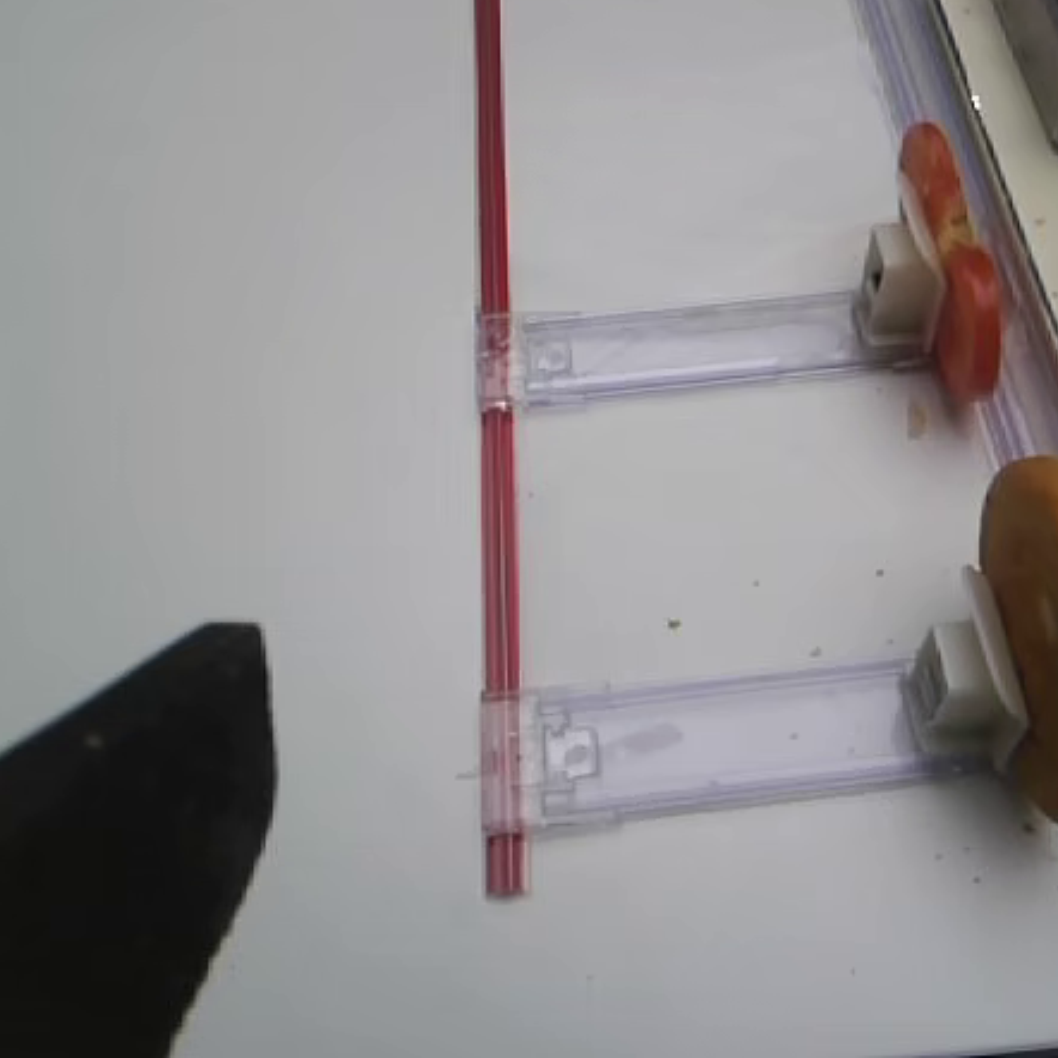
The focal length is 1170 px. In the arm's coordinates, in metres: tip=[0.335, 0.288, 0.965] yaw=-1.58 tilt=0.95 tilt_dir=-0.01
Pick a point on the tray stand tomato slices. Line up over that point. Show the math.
Tray stand tomato slices: pixel (951, 293)
Going straight down, the gripper lands at: (665, 996)
Offset right in the image ≈ 0.087 m
Offset up in the image ≈ 0.185 m
Image right, in the arm's axes = (cos(yaw), sin(yaw)) = (cos(-1.58), sin(-1.58)) = (-0.009, -1.000)
Image up, in the arm's axes = (-sin(yaw), cos(yaw)) = (1.000, -0.009)
Move = offset right × image right + offset up × image up = 0.087 × (-0.009, -1.000) + 0.185 × (1.000, -0.009) = (0.184, -0.089) m
Target = tip + move = (0.335, 0.288) + (0.184, -0.089) = (0.519, 0.199) m
Length of the move = √(0.184² + (-0.089)²) = 0.204 m
Lined up before the move (within 0.02 m)? 0.204 ≥ 0.02, so no
